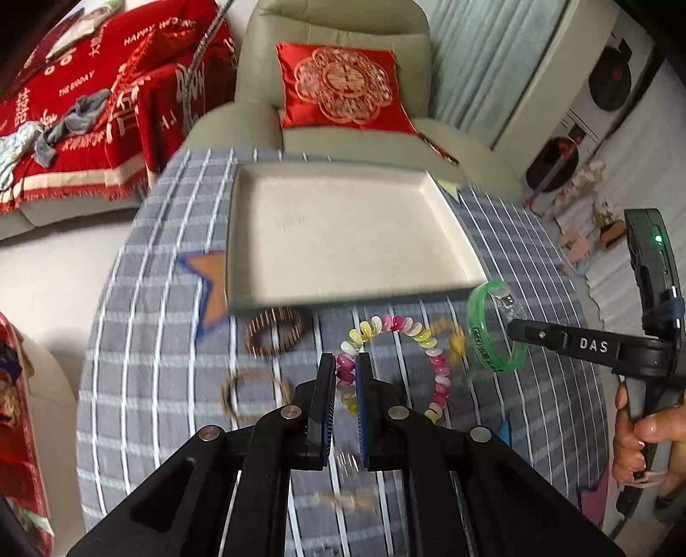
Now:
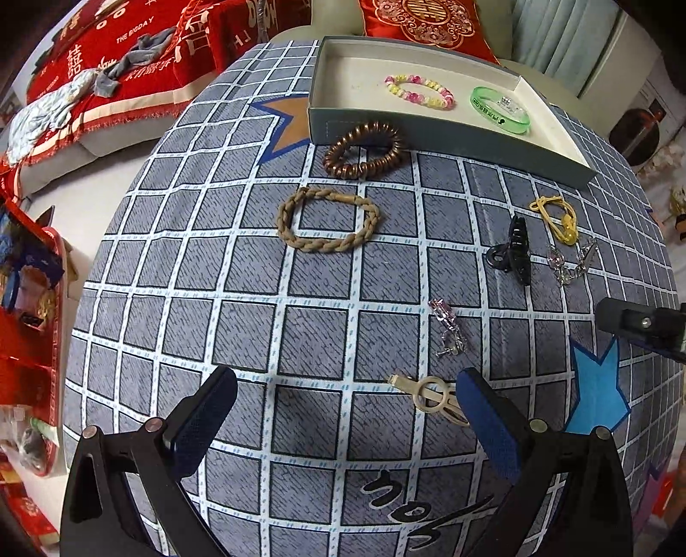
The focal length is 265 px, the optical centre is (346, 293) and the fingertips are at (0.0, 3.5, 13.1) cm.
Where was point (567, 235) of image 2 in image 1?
[454, 356]
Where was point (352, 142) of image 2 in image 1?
[264, 323]
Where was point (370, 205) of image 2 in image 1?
[284, 382]
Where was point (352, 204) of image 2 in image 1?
[271, 382]
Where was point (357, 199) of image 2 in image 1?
[274, 378]
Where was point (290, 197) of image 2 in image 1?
[225, 379]
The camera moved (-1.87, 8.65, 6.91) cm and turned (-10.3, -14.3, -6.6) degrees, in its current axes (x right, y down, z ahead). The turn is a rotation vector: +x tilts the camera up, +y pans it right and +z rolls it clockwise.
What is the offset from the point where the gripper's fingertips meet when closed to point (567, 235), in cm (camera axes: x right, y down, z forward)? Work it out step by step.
Same point in image 1: (454, 356)
Lens distortion: too large to triangulate
Estimated depth ~ 15.8 cm
Right of the camera ~ 18.3 cm
Down from the camera ~ -4.8 cm
Offset = (right, down, depth) - fingertips = (18.3, -4.8, 15.8) - (0.0, 3.5, 13.1) = (18.3, -8.3, 2.7) cm
Between the fingers? no
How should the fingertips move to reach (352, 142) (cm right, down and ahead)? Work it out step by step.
Same point in image 1: (264, 323)
Lens distortion: too large to triangulate
Estimated depth ~ 16.7 cm
Right of the camera ~ 0.5 cm
Down from the camera ~ -10.7 cm
Offset = (right, down, depth) - fingertips = (0.5, -10.7, 16.7) - (0.0, 3.5, 13.1) = (0.5, -14.2, 3.6) cm
Between the fingers? no
